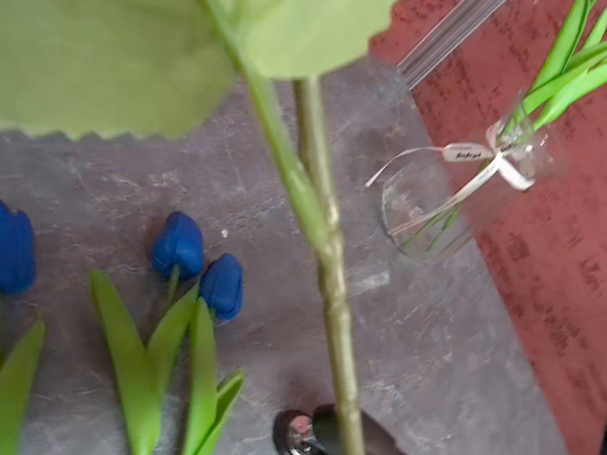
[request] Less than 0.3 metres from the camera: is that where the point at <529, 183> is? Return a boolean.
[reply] False
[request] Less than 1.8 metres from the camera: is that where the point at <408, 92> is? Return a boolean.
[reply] True
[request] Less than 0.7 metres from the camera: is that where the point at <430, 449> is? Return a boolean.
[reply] True
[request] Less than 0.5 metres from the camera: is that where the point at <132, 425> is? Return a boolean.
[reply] True
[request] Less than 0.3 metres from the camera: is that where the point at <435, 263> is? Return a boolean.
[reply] False
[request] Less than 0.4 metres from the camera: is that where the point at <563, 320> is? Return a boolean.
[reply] False
